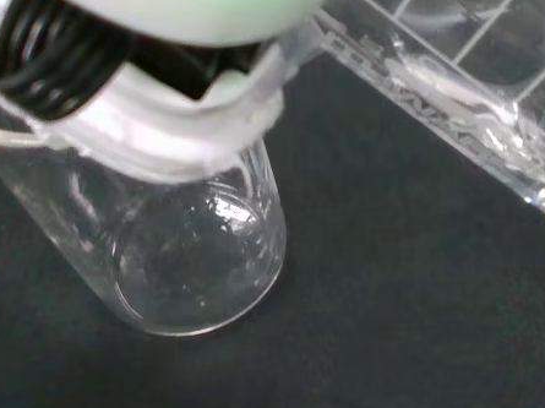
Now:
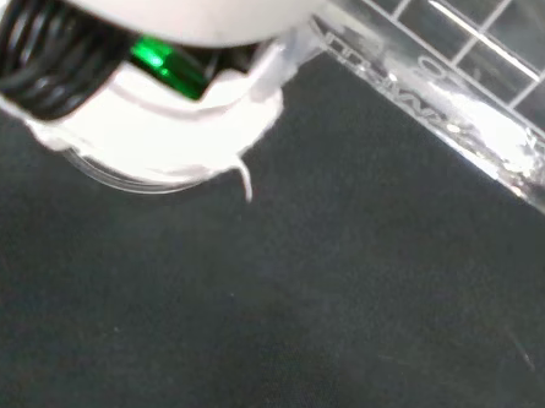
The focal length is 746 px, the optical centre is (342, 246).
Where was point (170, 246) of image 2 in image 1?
[225, 380]
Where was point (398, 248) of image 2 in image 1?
[462, 332]
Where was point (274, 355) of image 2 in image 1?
out of view
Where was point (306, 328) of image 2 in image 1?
out of view
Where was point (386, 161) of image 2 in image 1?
[433, 247]
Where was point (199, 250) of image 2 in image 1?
[252, 378]
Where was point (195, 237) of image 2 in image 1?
[247, 365]
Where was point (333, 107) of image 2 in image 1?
[369, 209]
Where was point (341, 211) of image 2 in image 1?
[392, 308]
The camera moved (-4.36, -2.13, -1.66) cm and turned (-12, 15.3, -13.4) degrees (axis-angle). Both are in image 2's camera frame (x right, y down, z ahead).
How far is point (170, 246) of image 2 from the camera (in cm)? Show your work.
In image 1: (225, 380)
Lens distortion: small
Corrected for the turn = (225, 380) rotated by (12, -15.3, 13.4) degrees = (-2, 170)
Disparity in x = -2 - 170 = -172 px
Pixels from centre = -2 - 342 = -344 px
Depth = (focal length · move right - pixels from centre · move ahead) / disparity = (746 · (-4.36) - (-344) · (-1.66)) / (-172) = (-3252.56 - 571.04) / (-172) = -3823.6 / (-172) = 22.2 cm
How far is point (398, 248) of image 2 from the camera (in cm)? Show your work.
In image 1: (462, 332)
Lens distortion: small
Corrected for the turn = (462, 332) rotated by (12, -15.3, 13.4) degrees = (258, 178)
Disparity in x = 258 - 398 = -140 px
Pixels from centre = 258 - 342 = -84 px
Depth = (focal length · move right - pixels from centre · move ahead) / disparity = (746 · (-4.36) - (-84) · (-1.66)) / (-140) = (-3252.56 - 139.44) / (-140) = -3392 / (-140) = 24.2 cm
